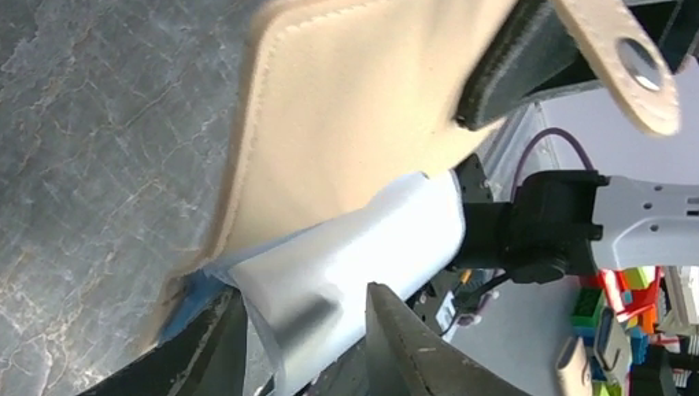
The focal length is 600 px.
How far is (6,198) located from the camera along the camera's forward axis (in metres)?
0.269

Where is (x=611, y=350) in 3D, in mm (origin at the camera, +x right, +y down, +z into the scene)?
(365, 213, 841)

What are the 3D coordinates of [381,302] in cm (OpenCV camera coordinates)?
(0.7, 2.2, 12.6)

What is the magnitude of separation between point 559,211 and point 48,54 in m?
0.384

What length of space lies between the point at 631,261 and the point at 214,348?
440 mm

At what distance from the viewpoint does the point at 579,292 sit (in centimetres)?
88.6

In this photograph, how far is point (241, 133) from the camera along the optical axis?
0.302 ft

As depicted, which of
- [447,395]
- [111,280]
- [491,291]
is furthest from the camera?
[491,291]

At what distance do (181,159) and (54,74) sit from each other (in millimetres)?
85

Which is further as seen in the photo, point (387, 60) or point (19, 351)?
point (19, 351)

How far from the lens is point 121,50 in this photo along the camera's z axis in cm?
32.2

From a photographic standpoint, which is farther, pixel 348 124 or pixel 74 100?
pixel 74 100

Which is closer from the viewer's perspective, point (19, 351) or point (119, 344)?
point (19, 351)

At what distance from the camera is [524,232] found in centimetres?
50.0

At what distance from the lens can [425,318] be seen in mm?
544

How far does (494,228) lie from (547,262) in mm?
64

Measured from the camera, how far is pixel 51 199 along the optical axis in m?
0.286

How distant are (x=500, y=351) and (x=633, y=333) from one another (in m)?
0.490

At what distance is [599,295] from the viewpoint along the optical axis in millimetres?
867

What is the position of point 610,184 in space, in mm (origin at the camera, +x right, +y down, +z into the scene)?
(204, -10, 478)

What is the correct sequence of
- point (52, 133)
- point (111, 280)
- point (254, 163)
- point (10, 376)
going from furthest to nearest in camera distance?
point (111, 280) > point (52, 133) > point (10, 376) > point (254, 163)

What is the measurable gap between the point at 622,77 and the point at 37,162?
271 mm

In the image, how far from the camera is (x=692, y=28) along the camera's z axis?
178 millimetres
